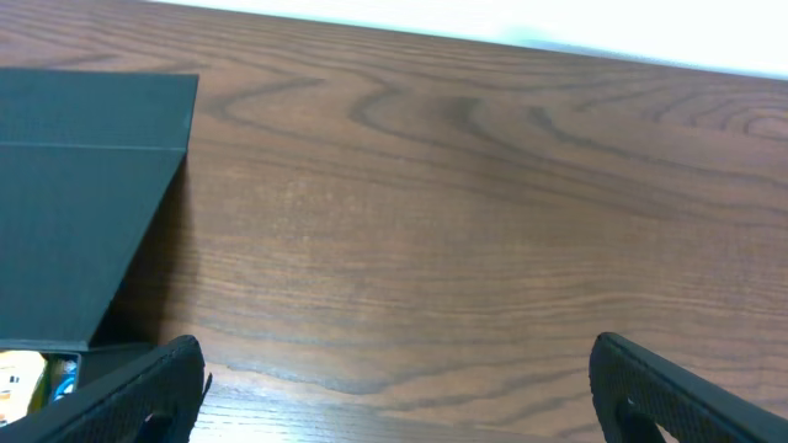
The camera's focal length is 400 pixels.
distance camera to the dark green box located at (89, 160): 35.2 cm
